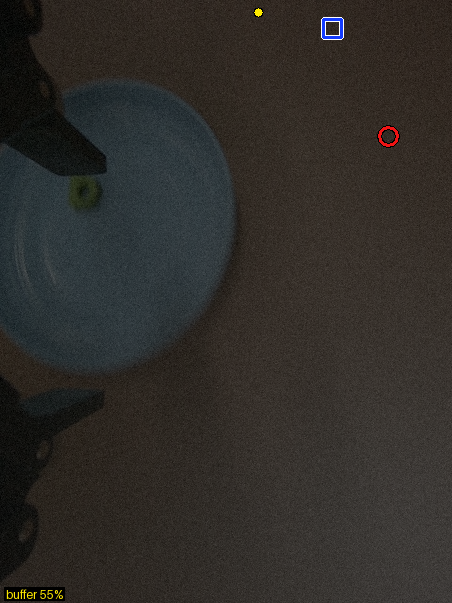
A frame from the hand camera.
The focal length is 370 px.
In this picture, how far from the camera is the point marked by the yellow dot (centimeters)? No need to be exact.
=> 25 cm
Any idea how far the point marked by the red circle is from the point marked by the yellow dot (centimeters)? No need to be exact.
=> 13 cm
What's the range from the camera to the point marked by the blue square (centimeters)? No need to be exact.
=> 24 cm
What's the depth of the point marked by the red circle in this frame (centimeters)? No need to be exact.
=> 23 cm
